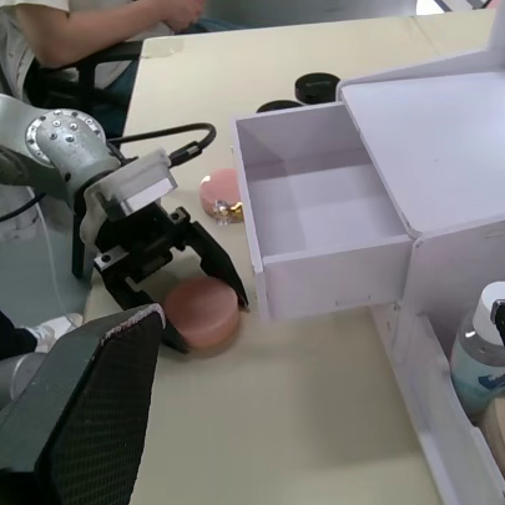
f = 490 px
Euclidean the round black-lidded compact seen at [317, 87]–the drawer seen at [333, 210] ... 27 cm
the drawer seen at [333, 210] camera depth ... 32 cm
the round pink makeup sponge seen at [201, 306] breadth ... 5 cm
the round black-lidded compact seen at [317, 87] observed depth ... 54 cm
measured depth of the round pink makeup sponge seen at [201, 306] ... 35 cm
